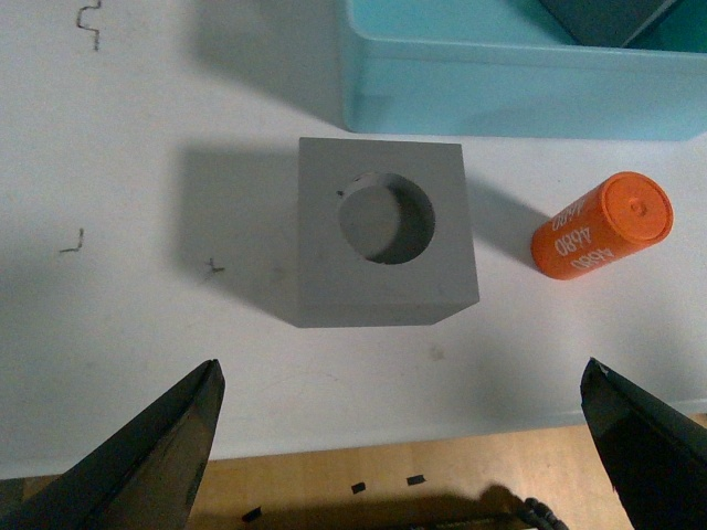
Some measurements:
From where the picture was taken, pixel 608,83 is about 27.3 cm away.
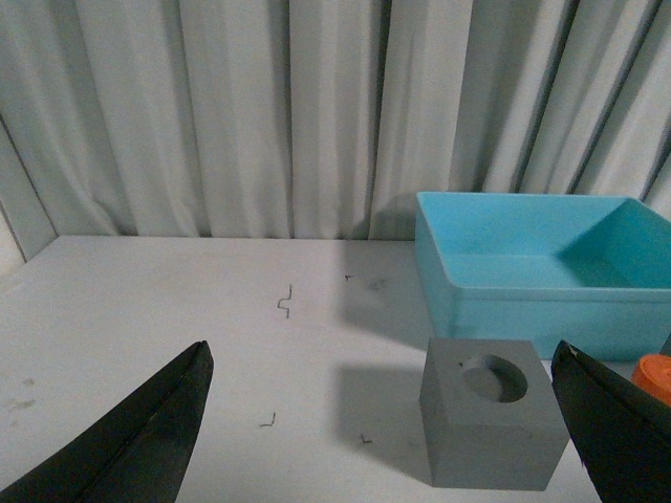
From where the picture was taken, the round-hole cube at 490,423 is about 29.0 cm away.
